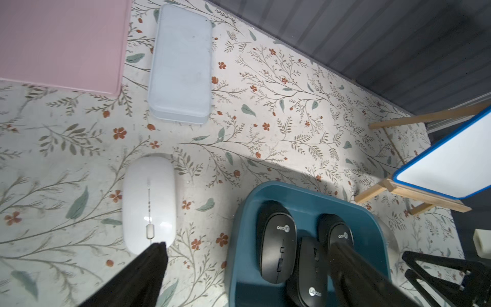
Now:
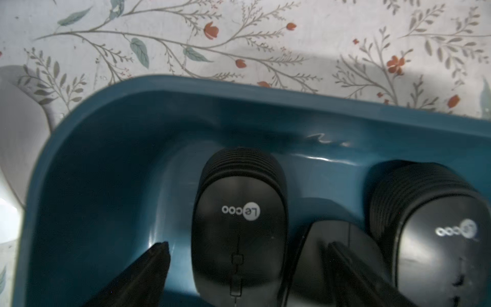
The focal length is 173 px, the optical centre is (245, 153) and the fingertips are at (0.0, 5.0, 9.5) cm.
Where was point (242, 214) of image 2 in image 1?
[284, 229]
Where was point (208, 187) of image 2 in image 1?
[271, 218]
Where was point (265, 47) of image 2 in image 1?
[277, 164]
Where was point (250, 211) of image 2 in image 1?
[286, 228]
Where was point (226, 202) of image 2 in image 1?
[278, 224]
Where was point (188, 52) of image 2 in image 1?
[249, 161]
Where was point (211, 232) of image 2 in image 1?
[273, 238]
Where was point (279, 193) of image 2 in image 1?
[293, 222]
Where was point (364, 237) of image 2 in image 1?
[319, 241]
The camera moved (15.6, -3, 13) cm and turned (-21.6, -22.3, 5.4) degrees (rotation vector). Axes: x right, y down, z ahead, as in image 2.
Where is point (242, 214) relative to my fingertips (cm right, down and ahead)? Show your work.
Match in image 1: (284, 229)
Lens distortion: small
Without the rotation = (284, 229) rotated by (21.6, 22.3, -5.4) degrees = (364, 158)
Parallax in x = 364 - 242 = 122 px
Pixels from centre = 364 - 245 = 119 px
Depth = (focal length * move right - pixels from centre * move ahead) / parallax = (173 * 15.6 - 119 * 13) / 122 = (2698.8 - 1547) / 122 = 1151.8 / 122 = 9.4 cm
Right of the camera ~ -0.2 cm
Down from the camera ~ 3.1 cm
Offset = (right, down, depth) - fingertips = (-0.2, 3.1, 9.4) - (0.0, 5.0, 9.5) = (-0.2, -1.9, -0.1) cm
Between the fingers? maybe
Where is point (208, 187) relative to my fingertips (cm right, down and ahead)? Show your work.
Match in image 1: (271, 218)
Lens distortion: small
Without the rotation = (271, 218) rotated by (21.6, 22.3, -5.4) degrees = (348, 147)
Parallax in x = 348 - 208 = 140 px
Pixels from centre = 348 - 245 = 103 px
Depth = (focal length * move right - pixels from centre * move ahead) / parallax = (173 * 15.6 - 103 * 13) / 140 = (2698.8 - 1339) / 140 = 1359.8 / 140 = 9.7 cm
Right of the camera = (x - centre x) * depth / focal length = (208 - 245) * 9.7 / 173 = -2.1 cm
Down from the camera = (y - centre y) * depth / focal length = (187 - 153) * 9.7 / 173 = 1.9 cm
Offset = (right, down, depth) - fingertips = (-2.1, 1.9, 9.7) - (0.0, 5.0, 9.5) = (-2.1, -3.1, 0.2) cm
Between the fingers? no
